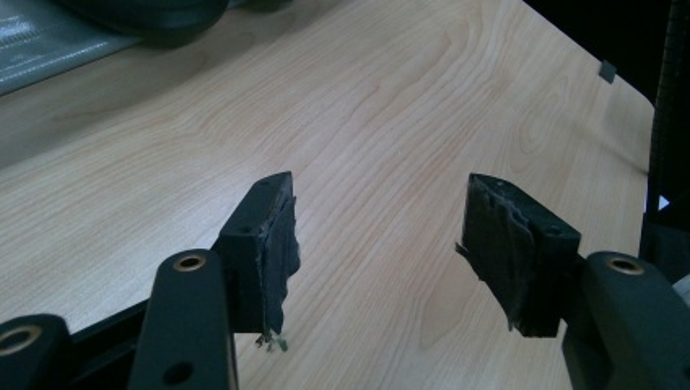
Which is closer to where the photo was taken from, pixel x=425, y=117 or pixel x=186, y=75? Pixel x=186, y=75.
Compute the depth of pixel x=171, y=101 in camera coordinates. 211mm.
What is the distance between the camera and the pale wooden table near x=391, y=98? 282mm.
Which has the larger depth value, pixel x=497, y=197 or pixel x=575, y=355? Pixel x=497, y=197.
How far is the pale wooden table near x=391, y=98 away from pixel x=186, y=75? 150mm.
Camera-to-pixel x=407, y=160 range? 255mm.
